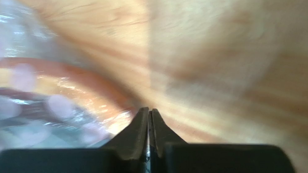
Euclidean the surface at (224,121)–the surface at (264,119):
2.7 centimetres
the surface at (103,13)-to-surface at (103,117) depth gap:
6.1 centimetres
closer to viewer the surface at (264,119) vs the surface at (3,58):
the surface at (264,119)
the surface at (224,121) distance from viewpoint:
14.9 centimetres
